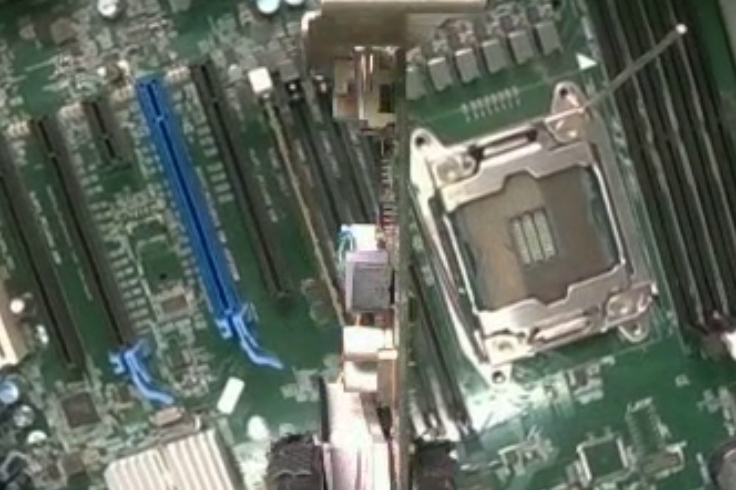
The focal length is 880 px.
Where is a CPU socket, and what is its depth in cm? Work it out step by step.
Position in the image: (524, 207)
Edges: (500, 131), (565, 343)
Apparent size = sqrt((565 - 500)**2 + (343 - 131)**2) = 222 px
Real size ~ 8.3 cm
Distance from the camera = focal length * real size / apparent size = 880 * 8.3 / 222 = 32.9 cm
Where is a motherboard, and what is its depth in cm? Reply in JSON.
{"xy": [116, 207], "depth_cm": 32.1}
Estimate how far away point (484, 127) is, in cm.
32.1
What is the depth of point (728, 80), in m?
0.323
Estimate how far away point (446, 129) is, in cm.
32.1
